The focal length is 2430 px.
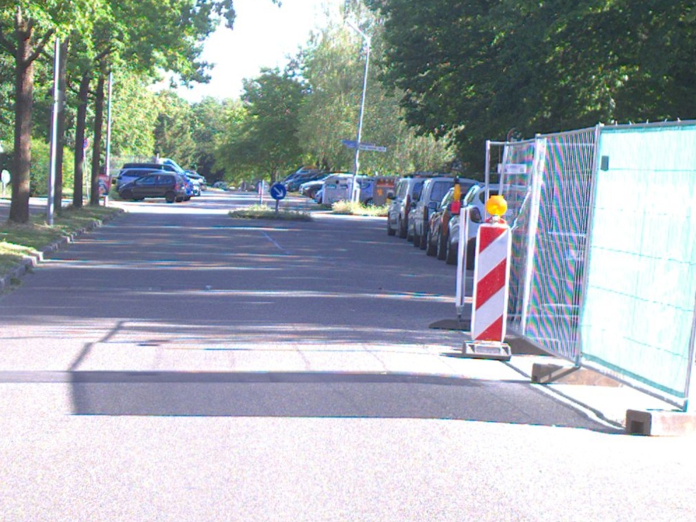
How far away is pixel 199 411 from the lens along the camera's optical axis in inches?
626

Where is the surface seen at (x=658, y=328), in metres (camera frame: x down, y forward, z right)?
(0.47, 16.97, 2.16)

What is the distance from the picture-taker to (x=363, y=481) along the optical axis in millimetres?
12437

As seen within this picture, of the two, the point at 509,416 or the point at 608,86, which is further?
the point at 608,86

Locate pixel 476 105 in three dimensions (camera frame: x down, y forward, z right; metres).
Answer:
(-4.49, 70.36, 3.71)

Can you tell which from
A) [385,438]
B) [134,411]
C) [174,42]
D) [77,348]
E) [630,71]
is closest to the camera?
[385,438]

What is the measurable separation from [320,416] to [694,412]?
10.2 feet

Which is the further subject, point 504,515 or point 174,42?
point 174,42

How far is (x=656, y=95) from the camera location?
164 feet

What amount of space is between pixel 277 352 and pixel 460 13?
4567 centimetres

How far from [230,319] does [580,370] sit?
8.20 meters

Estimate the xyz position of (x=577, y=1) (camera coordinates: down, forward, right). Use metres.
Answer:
(-4.84, 45.53, 4.29)

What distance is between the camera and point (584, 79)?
160ft

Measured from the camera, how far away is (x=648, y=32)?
154 feet

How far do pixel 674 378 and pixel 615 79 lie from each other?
3236 cm

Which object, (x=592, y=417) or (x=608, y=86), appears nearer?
(x=592, y=417)

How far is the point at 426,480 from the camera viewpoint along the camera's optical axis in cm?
1252

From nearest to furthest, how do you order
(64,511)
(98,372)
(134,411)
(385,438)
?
(64,511) → (385,438) → (134,411) → (98,372)

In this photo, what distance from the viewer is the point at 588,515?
11373 mm

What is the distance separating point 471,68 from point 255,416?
172 ft

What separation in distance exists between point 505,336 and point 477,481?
8935mm

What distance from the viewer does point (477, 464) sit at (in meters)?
13.2

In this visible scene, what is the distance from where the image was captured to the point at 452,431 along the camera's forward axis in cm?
1491
